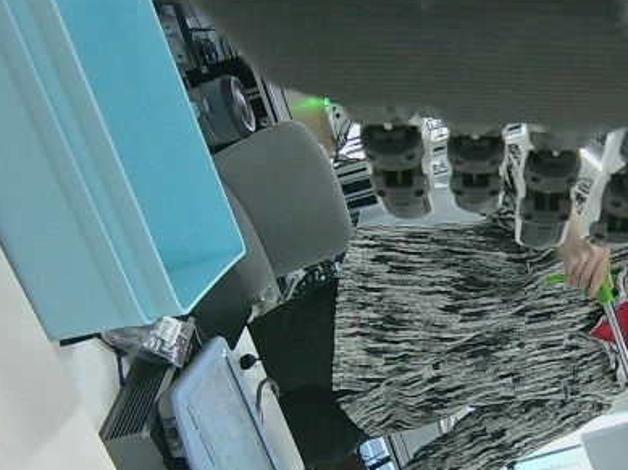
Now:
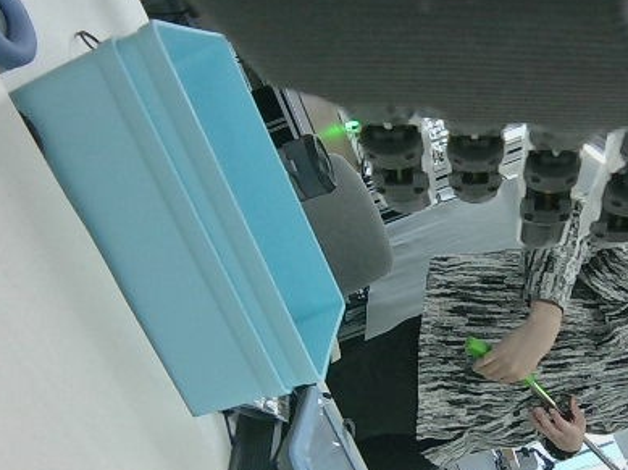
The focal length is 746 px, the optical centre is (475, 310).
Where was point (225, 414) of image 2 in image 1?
[113, 352]
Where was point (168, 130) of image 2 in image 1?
[33, 36]
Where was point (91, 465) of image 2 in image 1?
out of view
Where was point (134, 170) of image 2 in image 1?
out of view
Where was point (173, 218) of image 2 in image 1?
[34, 130]
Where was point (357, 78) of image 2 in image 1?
on the gripper
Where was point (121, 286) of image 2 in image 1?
out of view
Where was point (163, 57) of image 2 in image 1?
out of view
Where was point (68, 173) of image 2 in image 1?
out of view
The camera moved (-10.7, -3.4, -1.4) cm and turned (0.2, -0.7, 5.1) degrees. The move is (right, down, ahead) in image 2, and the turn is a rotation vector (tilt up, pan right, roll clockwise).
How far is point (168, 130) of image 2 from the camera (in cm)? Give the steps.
In image 1: (33, 36)
Lens distortion: small
Without the rotation = (33, 36) rotated by (-0.2, 0.7, -5.1) degrees = (24, 81)
Shift in x = 24 - 168 = -144 px
Pixels from centre = 24 - 475 = -451 px
Depth = (focal length * move right - pixels from centre * move ahead) / shift = (746 * (-10.7) - (-451) * (-1.4)) / (-144) = (-7982.2 - 631.4) / (-144) = -8613.6 / (-144) = 59.8 cm
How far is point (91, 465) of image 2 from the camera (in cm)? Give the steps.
In image 1: out of view, so can't triangulate
Depth: about 50.2 cm
